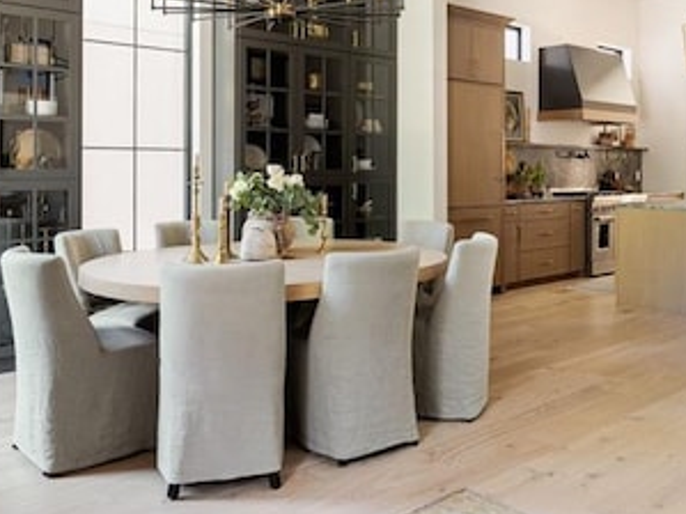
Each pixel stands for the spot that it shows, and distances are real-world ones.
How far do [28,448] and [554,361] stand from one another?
2.85 m

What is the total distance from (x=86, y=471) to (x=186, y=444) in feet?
1.74

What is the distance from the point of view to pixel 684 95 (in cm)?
836

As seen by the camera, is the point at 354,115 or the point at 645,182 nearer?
the point at 354,115

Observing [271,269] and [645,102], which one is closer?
[271,269]

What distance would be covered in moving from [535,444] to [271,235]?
1.45 m

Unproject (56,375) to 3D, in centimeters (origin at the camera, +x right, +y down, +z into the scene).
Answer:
(-106, 43, 287)

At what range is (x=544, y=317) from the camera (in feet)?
18.5

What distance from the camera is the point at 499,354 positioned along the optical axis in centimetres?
465

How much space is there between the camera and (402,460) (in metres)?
3.04

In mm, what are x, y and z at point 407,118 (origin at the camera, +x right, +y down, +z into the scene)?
(531, -1146, 5967)

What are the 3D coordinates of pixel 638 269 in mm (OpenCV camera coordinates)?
(2418, 91, 6007)

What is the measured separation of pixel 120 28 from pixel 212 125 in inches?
36.0

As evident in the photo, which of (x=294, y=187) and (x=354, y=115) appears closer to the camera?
(x=294, y=187)

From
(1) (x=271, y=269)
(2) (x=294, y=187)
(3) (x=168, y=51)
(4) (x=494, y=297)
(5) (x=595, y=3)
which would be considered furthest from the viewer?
(5) (x=595, y=3)

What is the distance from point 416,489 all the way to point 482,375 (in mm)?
854

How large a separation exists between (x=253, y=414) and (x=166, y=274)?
61 cm

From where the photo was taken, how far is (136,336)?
3.16 metres

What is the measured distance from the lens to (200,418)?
2716mm

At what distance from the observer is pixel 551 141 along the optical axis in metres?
7.85

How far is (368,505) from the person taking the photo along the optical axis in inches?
105

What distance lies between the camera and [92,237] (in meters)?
3.90

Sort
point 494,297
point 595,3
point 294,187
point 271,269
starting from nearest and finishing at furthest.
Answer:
1. point 271,269
2. point 294,187
3. point 494,297
4. point 595,3
